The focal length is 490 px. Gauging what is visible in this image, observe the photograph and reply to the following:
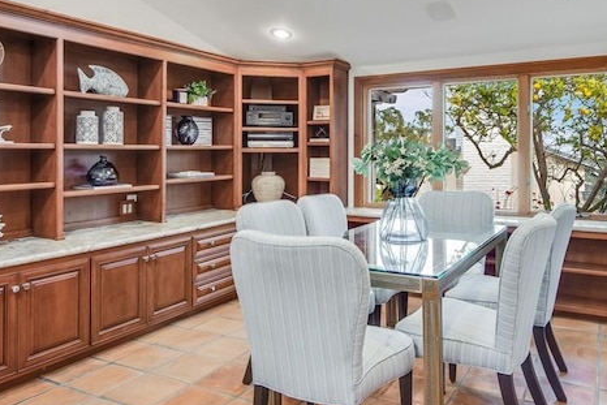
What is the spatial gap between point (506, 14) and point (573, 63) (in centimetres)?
83

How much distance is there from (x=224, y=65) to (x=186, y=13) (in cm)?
55

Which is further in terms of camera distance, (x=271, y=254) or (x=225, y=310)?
(x=225, y=310)

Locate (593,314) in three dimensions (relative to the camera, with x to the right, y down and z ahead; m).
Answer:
(2.21, 0.85, 3.70)

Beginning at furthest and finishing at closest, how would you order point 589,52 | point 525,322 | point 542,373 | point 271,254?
point 589,52
point 542,373
point 525,322
point 271,254

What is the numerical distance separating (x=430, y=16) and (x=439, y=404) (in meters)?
2.87

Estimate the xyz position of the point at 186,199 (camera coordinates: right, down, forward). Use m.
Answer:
(-1.07, -0.03, 4.62)

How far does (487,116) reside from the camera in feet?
14.4

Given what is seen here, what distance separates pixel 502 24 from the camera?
3.68 m

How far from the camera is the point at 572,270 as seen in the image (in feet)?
12.1

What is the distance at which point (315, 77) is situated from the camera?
4.84 metres

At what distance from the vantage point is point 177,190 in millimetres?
4526

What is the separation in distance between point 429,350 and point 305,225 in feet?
4.63

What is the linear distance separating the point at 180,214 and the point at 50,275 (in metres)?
1.62

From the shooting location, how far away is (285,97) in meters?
5.10

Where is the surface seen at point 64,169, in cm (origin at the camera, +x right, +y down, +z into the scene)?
(-172, -24, 362)

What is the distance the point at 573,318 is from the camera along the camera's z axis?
3796 mm

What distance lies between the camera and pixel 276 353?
6.04 ft

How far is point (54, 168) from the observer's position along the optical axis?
10.6 feet

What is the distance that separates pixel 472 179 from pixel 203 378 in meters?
2.89

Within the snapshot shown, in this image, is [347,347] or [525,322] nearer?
[347,347]

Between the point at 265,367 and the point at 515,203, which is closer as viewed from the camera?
the point at 265,367

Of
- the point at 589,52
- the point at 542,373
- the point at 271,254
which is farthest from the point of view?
the point at 589,52
